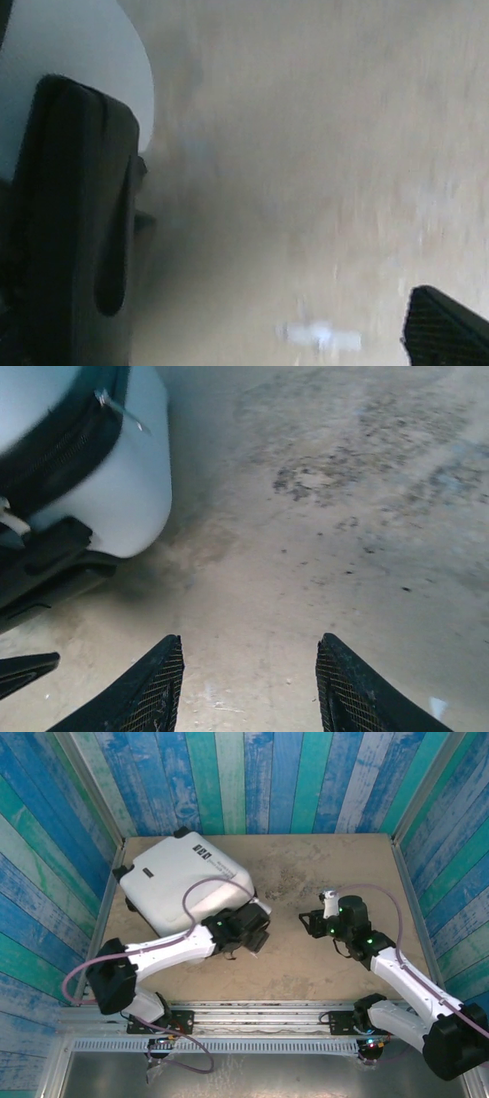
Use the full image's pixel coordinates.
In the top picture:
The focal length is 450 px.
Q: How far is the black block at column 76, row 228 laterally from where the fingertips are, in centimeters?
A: Seen from the wrist camera, the black block at column 76, row 228 is offset from the fingertips by 2.7 centimetres to the left.
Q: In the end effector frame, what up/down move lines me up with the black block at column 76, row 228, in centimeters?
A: The up/down move of the end effector in its own frame that lines it up with the black block at column 76, row 228 is 2.6 centimetres up.
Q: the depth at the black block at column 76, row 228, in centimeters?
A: The image puts the black block at column 76, row 228 at a depth of 8.0 centimetres.
